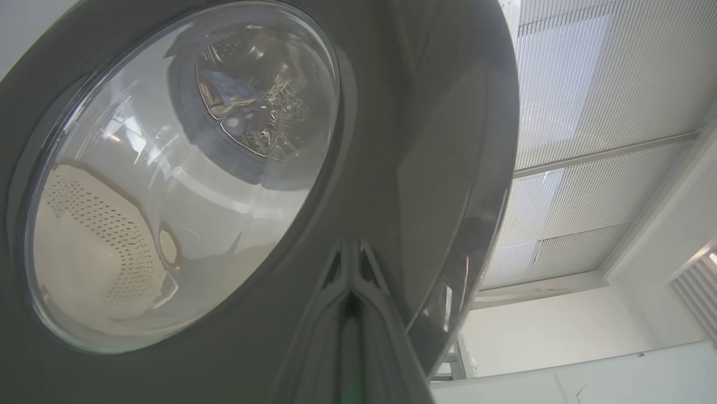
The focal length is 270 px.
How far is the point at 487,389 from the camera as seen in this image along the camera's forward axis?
1467 millimetres

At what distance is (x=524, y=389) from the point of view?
1.40 m

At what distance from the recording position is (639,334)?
2137 mm

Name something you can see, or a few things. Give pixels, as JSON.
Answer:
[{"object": "washing machine door", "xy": [403, 139]}]
